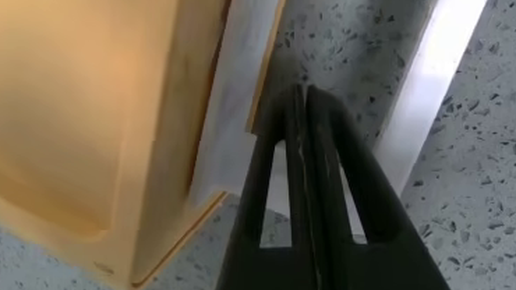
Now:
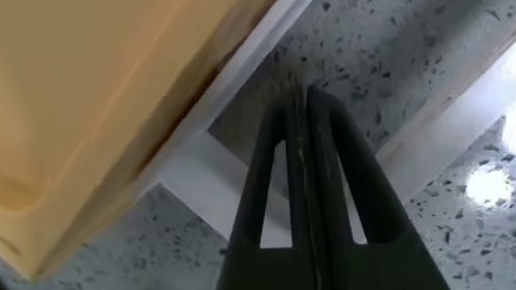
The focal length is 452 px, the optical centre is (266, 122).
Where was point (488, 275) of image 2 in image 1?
out of view
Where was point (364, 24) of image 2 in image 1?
out of view
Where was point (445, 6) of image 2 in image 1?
out of view
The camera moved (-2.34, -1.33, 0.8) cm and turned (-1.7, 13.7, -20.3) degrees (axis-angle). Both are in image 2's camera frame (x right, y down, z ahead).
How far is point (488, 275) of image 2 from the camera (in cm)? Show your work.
In image 1: out of view, so can't triangulate
Depth by eye ~ 15.3 cm
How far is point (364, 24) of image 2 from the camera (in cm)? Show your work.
In image 1: out of view, so can't triangulate
Depth by eye ~ 14.4 cm
